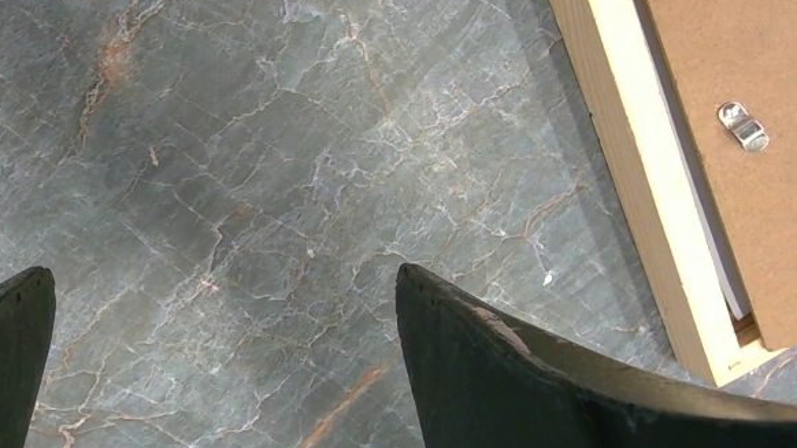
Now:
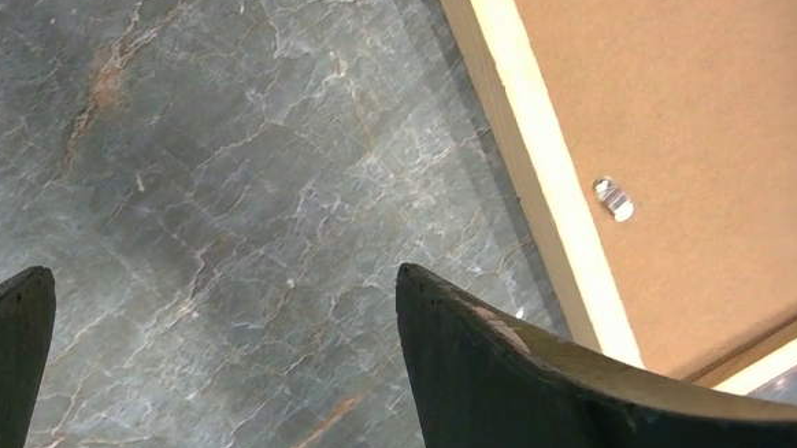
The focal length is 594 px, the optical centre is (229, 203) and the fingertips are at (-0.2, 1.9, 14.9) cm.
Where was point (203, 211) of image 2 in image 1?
[218, 183]
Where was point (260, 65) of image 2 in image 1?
[270, 31]
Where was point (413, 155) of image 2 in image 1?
[431, 117]
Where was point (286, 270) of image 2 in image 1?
[306, 240]
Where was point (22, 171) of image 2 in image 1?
[36, 150]
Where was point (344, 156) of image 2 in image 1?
[359, 122]
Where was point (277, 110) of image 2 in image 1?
[289, 77]
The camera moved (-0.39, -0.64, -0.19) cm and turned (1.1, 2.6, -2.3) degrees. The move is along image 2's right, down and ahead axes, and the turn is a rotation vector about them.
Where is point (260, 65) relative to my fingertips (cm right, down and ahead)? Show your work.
Match in image 1: (270, 31)
Lens distortion: small
Without the rotation = (270, 31) rotated by (-1.1, -2.6, 2.3) degrees = (249, 45)
Disparity in y = 45 - 65 = -20 px
Pixels from centre = 45 - 203 = -158 px
Depth = (focal length × move down - pixels from centre × move ahead) / disparity = (594 × (-0.64) - (-158) × (-0.19)) / (-20) = (-380.16 - 30.02) / (-20) = -410.18 / (-20) = 20.5 cm
Right of the camera = (x - centre x) × depth / focal length = (260 - 229) × 20.5 / 594 = 1.1 cm
Down from the camera = (y - centre y) × depth / focal length = (65 - 203) × 20.5 / 594 = -4.8 cm
Offset = (right, down, depth) - fingertips = (1.1, -4.8, 20.5) - (-0.2, 1.9, 14.9) = (1.3, -6.7, 5.6) cm
Between the fingers? no
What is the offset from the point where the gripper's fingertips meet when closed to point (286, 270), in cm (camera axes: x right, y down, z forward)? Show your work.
Match in image 1: (306, 240)
Lens distortion: small
Without the rotation = (306, 240) rotated by (-1.1, -2.6, 2.3) degrees = (277, 254)
Disparity in y = 254 - 270 = -16 px
Pixels from centre = 254 - 203 = 51 px
Depth = (focal length × move down - pixels from centre × move ahead) / disparity = (594 × (-0.64) - 51 × (-0.19)) / (-16) = (-380.16 - (-9.69)) / (-16) = -370.47 / (-16) = 23.2 cm
Right of the camera = (x - centre x) × depth / focal length = (286 - 229) × 23.2 / 594 = 2.2 cm
Down from the camera = (y - centre y) × depth / focal length = (270 - 203) × 23.2 / 594 = 2.6 cm
Offset = (right, down, depth) - fingertips = (2.2, 2.6, 23.2) - (-0.2, 1.9, 14.9) = (2.4, 0.7, 8.3) cm
Between the fingers? no
